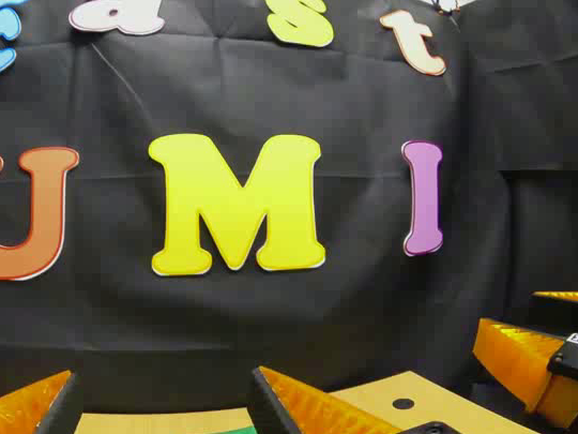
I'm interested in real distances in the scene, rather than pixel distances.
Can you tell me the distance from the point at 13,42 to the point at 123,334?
77.4 centimetres

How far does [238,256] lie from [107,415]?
445 millimetres

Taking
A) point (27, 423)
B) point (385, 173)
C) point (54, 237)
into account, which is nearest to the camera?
point (27, 423)

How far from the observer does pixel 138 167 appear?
572mm

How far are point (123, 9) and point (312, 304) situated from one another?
83.7 cm

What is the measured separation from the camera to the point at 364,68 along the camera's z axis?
2.534 ft

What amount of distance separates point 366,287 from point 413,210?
22.4 cm

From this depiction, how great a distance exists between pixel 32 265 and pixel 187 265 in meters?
0.290

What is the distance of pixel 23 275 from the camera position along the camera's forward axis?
0.467m

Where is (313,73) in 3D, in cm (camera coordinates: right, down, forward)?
(7.9, -36.2, 72.2)

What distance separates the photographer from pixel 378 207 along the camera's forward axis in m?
0.726

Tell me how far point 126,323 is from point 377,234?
0.536m

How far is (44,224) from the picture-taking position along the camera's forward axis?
1.625 feet

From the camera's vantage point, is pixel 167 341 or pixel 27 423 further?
pixel 167 341

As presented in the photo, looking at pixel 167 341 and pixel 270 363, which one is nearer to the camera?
pixel 167 341

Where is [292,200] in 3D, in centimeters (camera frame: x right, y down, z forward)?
(0.8, -3.5, 66.2)

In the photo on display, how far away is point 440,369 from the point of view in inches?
31.69

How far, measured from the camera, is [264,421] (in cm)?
11.6

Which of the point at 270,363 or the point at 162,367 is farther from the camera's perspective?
the point at 270,363

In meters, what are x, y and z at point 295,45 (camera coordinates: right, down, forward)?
(0.052, -0.451, 0.723)

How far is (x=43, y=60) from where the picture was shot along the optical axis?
518 mm

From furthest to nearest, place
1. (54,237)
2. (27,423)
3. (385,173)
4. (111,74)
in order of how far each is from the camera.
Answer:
(385,173)
(111,74)
(54,237)
(27,423)

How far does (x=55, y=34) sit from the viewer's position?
0.529m
